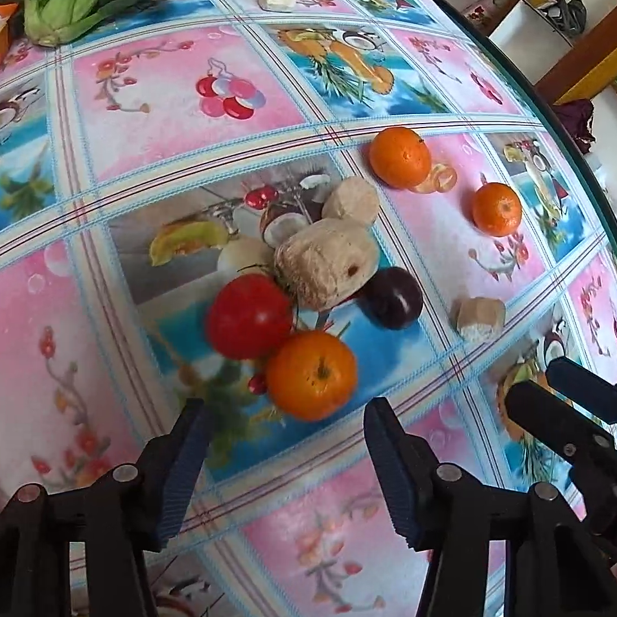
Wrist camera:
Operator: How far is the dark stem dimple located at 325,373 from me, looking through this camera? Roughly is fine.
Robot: 12 cm from the camera.
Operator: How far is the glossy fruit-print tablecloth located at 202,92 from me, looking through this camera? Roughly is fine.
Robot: 17 cm from the camera.
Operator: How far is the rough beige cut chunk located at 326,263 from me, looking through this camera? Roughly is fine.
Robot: 13 cm from the camera.
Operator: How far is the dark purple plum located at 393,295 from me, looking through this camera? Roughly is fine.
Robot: 15 cm from the camera.
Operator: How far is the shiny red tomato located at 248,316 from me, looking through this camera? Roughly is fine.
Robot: 12 cm from the camera.
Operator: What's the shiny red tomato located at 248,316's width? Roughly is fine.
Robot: About 3 cm across.
